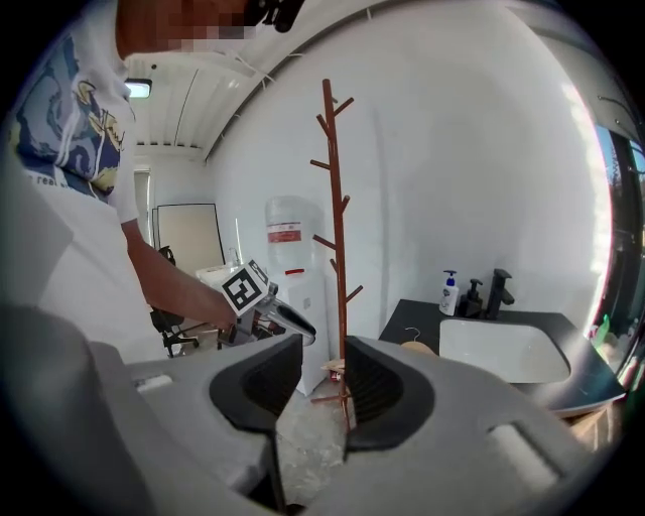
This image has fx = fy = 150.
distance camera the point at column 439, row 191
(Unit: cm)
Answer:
50.5
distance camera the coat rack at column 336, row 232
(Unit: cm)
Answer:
51.9
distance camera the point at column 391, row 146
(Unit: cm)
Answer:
57.7
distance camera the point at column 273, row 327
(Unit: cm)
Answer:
24.5
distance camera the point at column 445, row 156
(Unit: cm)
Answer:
45.4
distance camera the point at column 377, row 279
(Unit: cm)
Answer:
74.4
